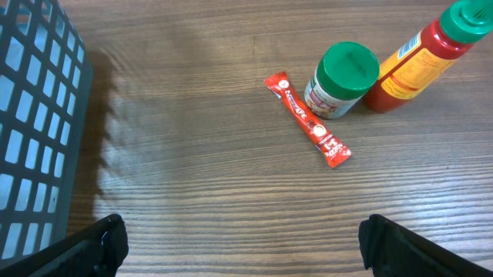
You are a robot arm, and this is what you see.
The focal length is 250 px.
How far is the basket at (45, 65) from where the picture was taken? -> 24 centimetres.
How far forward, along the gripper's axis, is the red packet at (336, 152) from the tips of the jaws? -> 21 centimetres.
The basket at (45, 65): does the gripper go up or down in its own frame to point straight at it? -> Up.
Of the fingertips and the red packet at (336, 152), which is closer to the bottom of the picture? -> The fingertips.
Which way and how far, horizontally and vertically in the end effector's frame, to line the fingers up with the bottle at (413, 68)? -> 19 centimetres to the right; 2 centimetres up.
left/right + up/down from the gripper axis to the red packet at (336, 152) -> 12 centimetres to the right; 9 centimetres down.
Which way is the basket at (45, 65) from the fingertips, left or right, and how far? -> 20 centimetres to the left.
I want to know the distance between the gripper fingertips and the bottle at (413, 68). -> 29 centimetres.
